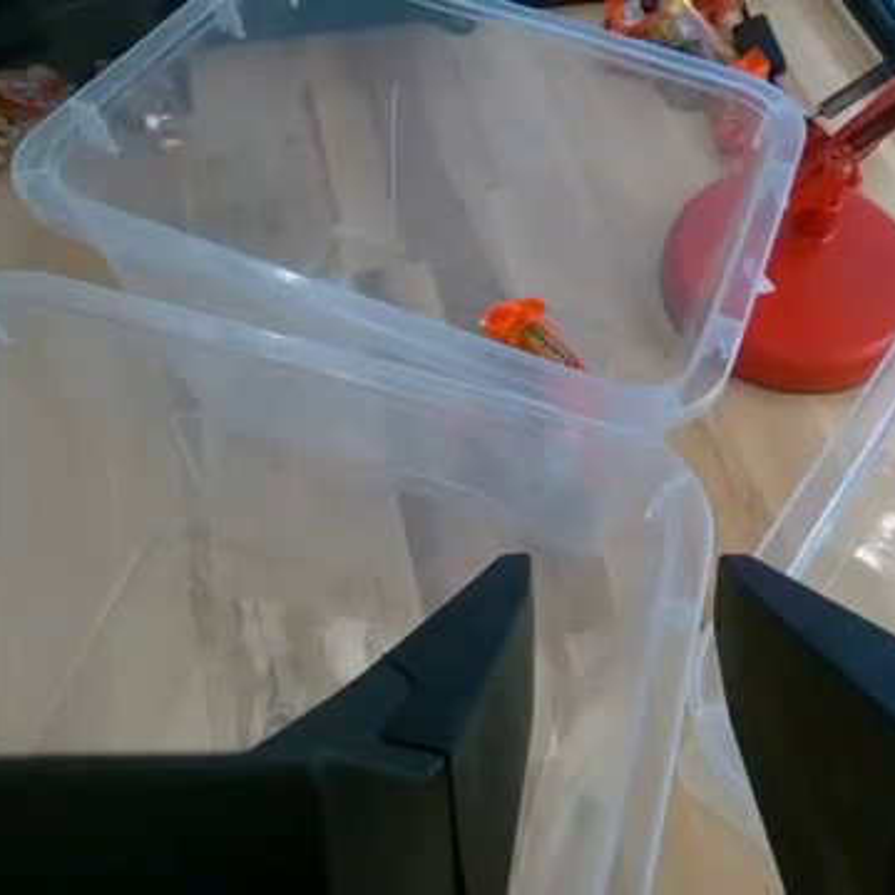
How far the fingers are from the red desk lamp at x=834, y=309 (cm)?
36.4 centimetres
